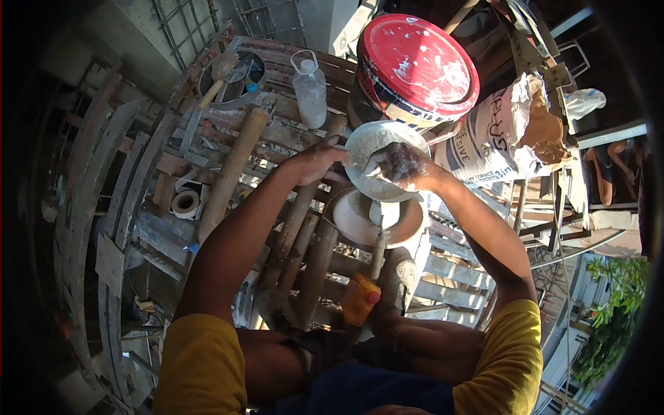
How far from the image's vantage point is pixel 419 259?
0.61m

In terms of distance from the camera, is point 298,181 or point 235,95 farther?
point 235,95

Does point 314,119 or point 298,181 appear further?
point 314,119

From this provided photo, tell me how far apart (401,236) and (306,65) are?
52.5 cm

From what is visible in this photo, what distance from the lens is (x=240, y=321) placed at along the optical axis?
22.04 inches

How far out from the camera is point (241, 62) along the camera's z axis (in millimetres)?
612

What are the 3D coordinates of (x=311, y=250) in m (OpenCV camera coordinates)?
(-0.064, 0.129, 0.640)

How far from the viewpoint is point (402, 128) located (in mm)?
388

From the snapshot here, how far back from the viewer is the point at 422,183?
29.0 centimetres

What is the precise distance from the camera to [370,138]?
1.369 feet

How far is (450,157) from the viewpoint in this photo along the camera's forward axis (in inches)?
23.39

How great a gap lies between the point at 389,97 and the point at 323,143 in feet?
0.56

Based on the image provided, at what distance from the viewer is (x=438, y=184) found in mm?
276

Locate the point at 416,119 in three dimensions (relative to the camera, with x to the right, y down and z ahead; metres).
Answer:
(0.191, -0.200, 0.425)

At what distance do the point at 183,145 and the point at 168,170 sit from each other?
0.11 metres

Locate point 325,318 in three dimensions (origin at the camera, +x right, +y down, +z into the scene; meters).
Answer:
(-0.023, 0.390, 0.683)

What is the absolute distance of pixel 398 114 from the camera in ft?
1.40

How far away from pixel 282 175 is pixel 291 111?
47.7 centimetres

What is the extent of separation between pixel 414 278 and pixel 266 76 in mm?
876

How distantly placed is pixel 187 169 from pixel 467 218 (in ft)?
2.62
